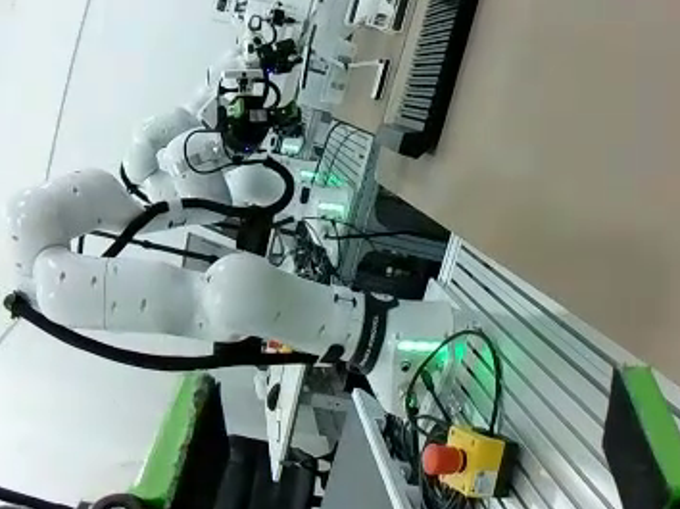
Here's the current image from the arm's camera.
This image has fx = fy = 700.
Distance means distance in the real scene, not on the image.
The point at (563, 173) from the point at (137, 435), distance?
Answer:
415.0 cm or so.
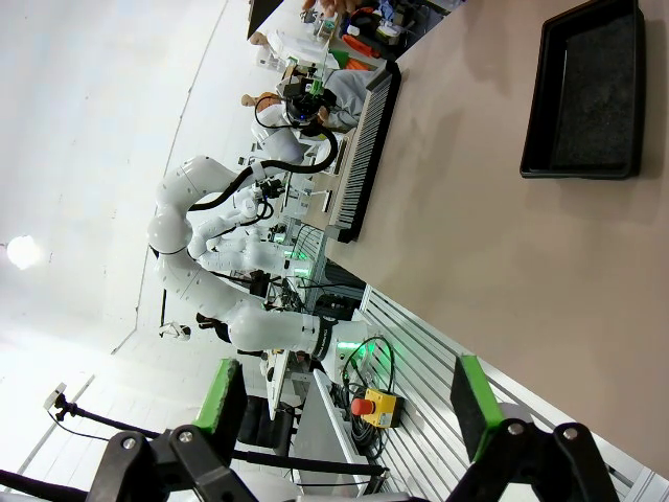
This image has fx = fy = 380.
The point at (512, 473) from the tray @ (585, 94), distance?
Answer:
34.2 cm or so.
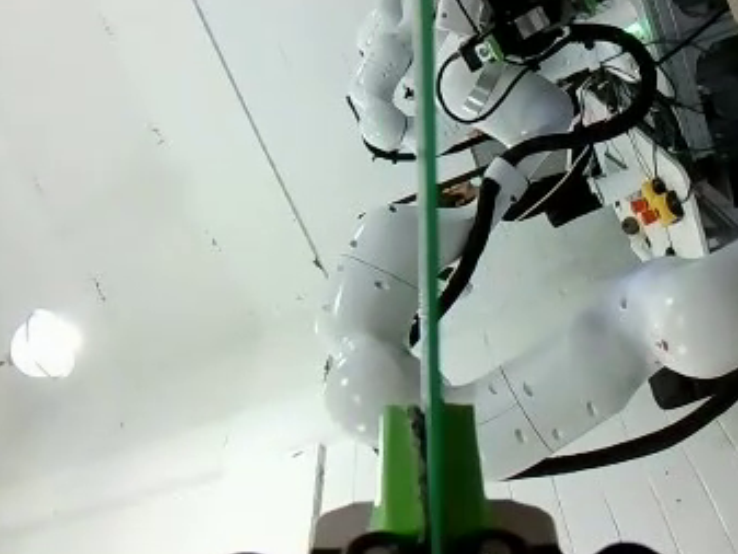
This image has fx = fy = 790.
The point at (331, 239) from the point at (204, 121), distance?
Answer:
119.0 cm or so.
